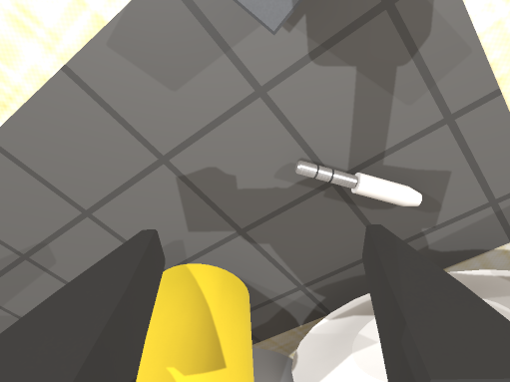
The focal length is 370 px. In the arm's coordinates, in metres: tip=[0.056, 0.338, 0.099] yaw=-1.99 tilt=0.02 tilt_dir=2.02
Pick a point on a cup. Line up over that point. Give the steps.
Cup: pixel (198, 341)
Going straight down, the gripper lands at: (267, 149)
Offset right in the image: about -0.035 m
Offset up in the image: about -0.076 m
Image right, in the arm's axes = (cos(yaw), sin(yaw)) = (cos(-1.99), sin(-1.99)) = (-0.407, -0.913)
Image up, in the arm's axes = (-sin(yaw), cos(yaw)) = (0.913, -0.407)
Move = offset right * image right + offset up * image up = -0.035 * (-0.407, -0.913) + (-0.076) * (0.913, -0.407) = (-0.055, 0.063) m
Goal = tip + move = (0.056, 0.338) + (-0.055, 0.063) = (0.001, 0.401) m
Length of the move = sqrt((-0.055)^2 + 0.063^2) = 0.084 m
Already lined up (within 0.02 m)? 0.084 >= 0.02, so no
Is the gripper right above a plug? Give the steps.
Plug: pixel (363, 185)
Going straight down, the gripper lands at: (267, 149)
Offset right in the image: about 0.044 m
Offset up in the image: about -0.015 m
Image right, in the arm's axes = (cos(yaw), sin(yaw)) = (cos(-1.99), sin(-1.99)) = (-0.407, -0.913)
Image up, in the arm's axes = (-sin(yaw), cos(yaw)) = (0.913, -0.407)
Move = offset right * image right + offset up * image up = 0.044 * (-0.407, -0.913) + (-0.015) * (0.913, -0.407) = (-0.032, -0.034) m
Goal = tip + move = (0.056, 0.338) + (-0.032, -0.034) = (0.024, 0.304) m
Length of the move = sqrt((-0.032)^2 + (-0.034)^2) = 0.047 m
Lined up (within 0.02 m)? 0.047 >= 0.02, so no
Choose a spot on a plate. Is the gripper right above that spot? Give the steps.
Plate: pixel (355, 352)
Going straight down, the gripper lands at: (267, 149)
Offset right in the image: about 0.055 m
Offset up in the image: about -0.170 m
Image right, in the arm's axes = (cos(yaw), sin(yaw)) = (cos(-1.99), sin(-1.99)) = (-0.407, -0.913)
Image up, in the arm's axes = (-sin(yaw), cos(yaw)) = (0.913, -0.407)
Move = offset right * image right + offset up * image up = 0.055 * (-0.407, -0.913) + (-0.170) * (0.913, -0.407) = (-0.178, 0.019) m
Goal = tip + move = (0.056, 0.338) + (-0.178, 0.019) = (-0.122, 0.357) m
Length of the move = sqrt((-0.178)^2 + 0.019^2) = 0.179 m
Lined up (within 0.02 m)? 0.179 >= 0.02, so no
